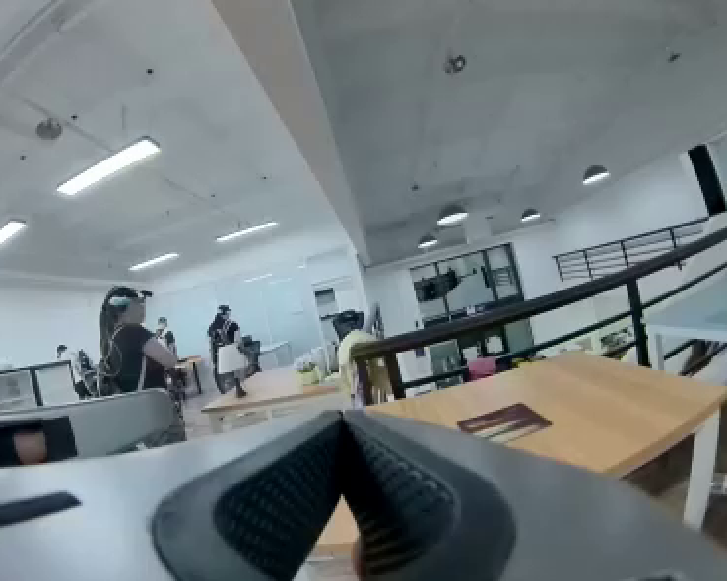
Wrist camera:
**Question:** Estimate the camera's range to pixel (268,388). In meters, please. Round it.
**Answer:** 1.96 meters

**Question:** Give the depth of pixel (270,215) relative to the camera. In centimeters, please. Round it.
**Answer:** 587 centimeters

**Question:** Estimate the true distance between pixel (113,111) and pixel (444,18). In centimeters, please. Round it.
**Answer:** 348 centimeters

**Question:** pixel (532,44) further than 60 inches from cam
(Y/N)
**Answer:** Y

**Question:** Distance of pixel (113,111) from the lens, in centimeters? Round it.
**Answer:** 216 centimeters

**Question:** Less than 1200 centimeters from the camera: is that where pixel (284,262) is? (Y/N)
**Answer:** Y

